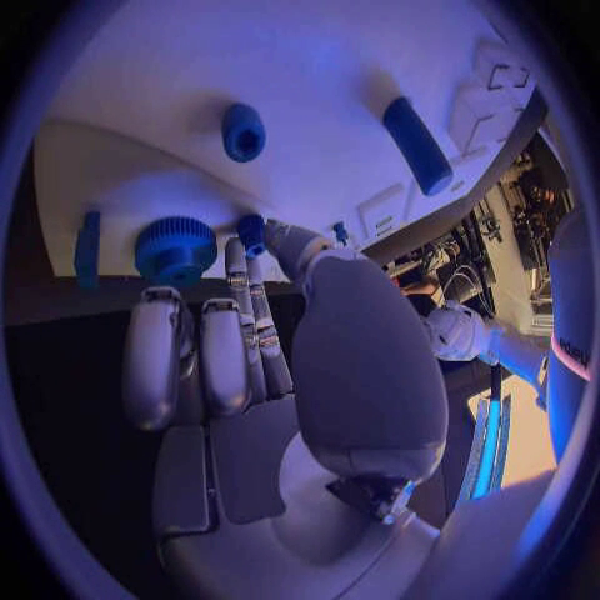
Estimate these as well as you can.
closer one (the blue knurled wheel at pixel (175, 248), point (318, 186)) - the blue knurled wheel at pixel (175, 248)
point (344, 161) depth from viewpoint - 9.5 centimeters
point (353, 226)/point (425, 255) closer to camera - point (353, 226)
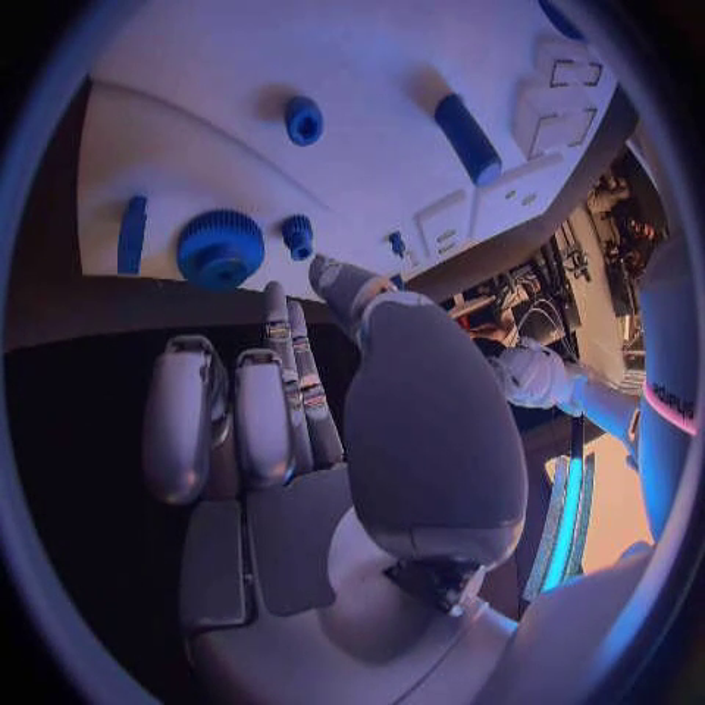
closer one (the small blue gear at pixel (298, 231), point (444, 250)) - the small blue gear at pixel (298, 231)
the large blue gear at pixel (221, 247) depth from viewpoint - 10.1 centimeters
point (460, 231)/point (334, 137) closer to camera - point (334, 137)
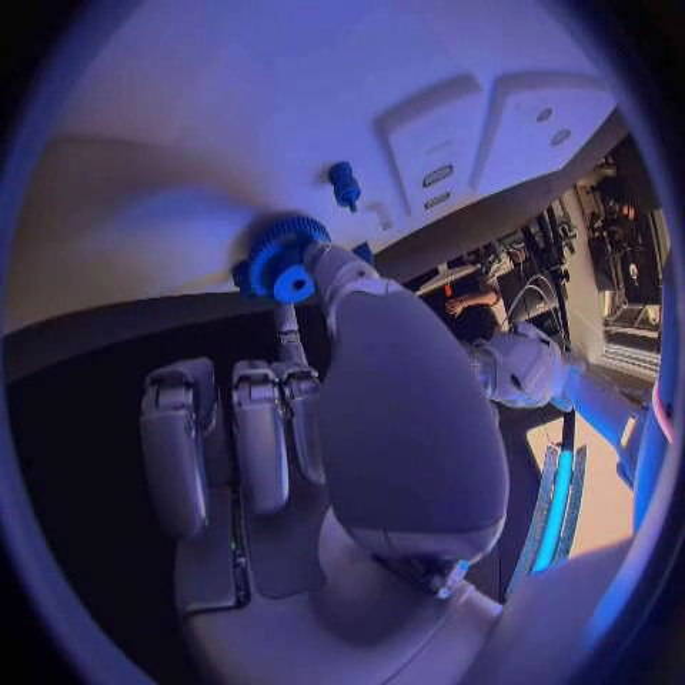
closer one (the blue gear at pixel (281, 257), point (357, 244)) - the blue gear at pixel (281, 257)
point (253, 263) depth from viewpoint - 11.1 centimeters
point (495, 250)/point (448, 199) closer to camera - point (448, 199)
